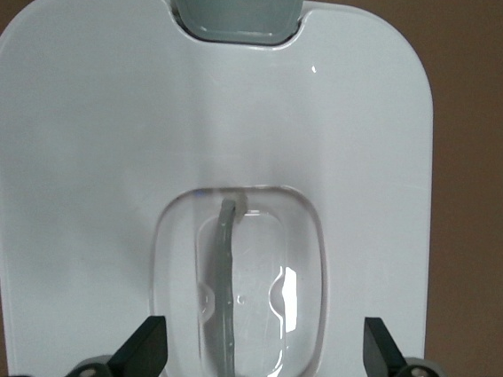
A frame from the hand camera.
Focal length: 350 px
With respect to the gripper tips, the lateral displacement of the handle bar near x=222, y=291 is 2.7 cm to the left.
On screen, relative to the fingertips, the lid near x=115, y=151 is higher.
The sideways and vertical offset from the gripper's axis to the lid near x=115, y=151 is 7.5 cm to the left and 8.9 cm up.
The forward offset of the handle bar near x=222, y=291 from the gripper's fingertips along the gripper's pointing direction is 3.4 cm.
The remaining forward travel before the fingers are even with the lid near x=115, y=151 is 1.5 cm.
